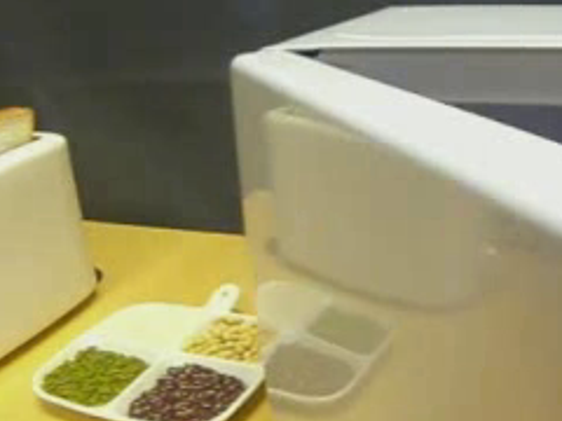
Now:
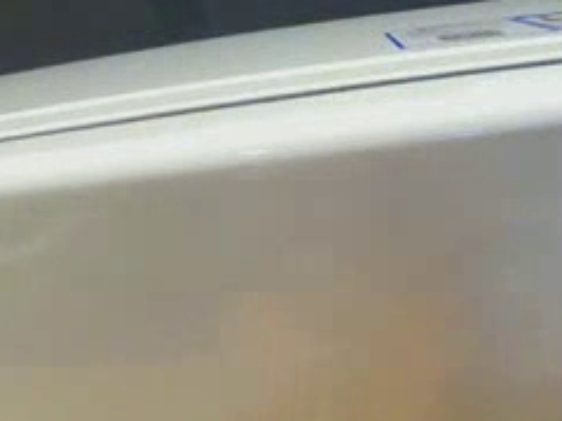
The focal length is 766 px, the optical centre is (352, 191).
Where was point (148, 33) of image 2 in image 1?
out of view
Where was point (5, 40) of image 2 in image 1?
out of view
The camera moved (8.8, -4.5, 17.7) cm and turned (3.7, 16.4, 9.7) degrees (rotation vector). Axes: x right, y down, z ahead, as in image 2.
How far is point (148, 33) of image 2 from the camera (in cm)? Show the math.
Same point in image 1: out of view, so can't triangulate
Depth by eye ≈ 55.5 cm
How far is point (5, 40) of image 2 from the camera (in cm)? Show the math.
Same point in image 1: out of view, so can't triangulate
Depth by eye ≈ 54.6 cm
